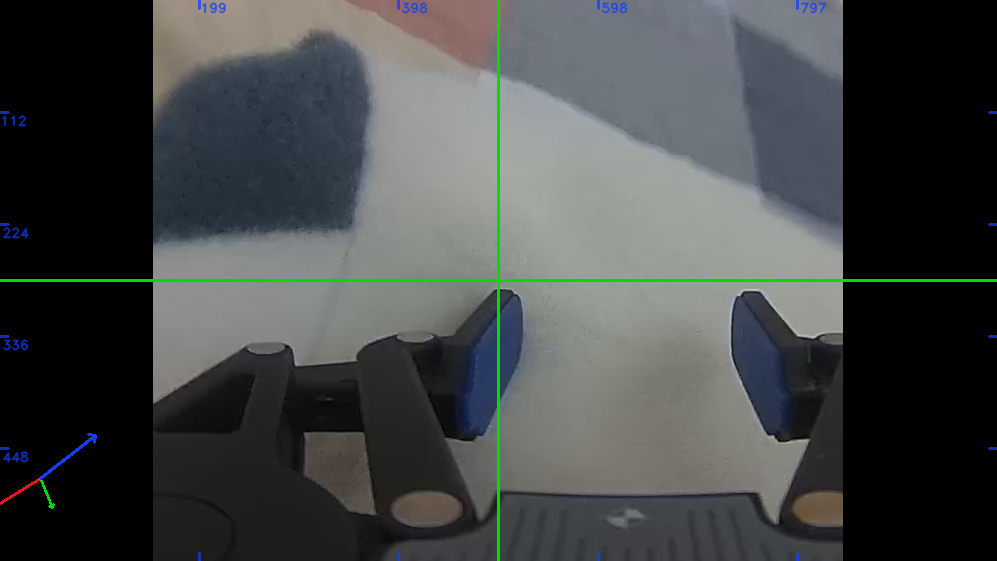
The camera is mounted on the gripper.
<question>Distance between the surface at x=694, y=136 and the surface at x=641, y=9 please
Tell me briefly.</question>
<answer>Somewhere around 11.6 cm.</answer>
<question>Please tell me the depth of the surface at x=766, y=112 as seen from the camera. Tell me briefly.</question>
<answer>Its depth is about 42.2 cm.</answer>
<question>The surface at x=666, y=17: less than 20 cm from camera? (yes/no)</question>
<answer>No.</answer>
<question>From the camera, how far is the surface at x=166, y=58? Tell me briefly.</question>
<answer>24.5 cm from the camera.</answer>
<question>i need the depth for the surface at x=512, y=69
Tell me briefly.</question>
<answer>Its depth is about 34.3 cm.</answer>
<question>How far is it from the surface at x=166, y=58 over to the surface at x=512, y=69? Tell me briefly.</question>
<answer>~17.7 cm</answer>
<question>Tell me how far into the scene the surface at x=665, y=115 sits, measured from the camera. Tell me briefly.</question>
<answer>Close to 37.5 cm.</answer>
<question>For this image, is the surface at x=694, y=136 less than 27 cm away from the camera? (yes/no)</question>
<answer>No.</answer>
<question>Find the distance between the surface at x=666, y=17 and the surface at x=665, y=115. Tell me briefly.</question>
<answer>It comes to 10.8 cm.</answer>
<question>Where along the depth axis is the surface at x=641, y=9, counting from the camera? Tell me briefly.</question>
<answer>It's roughly 43.0 cm from the lens.</answer>
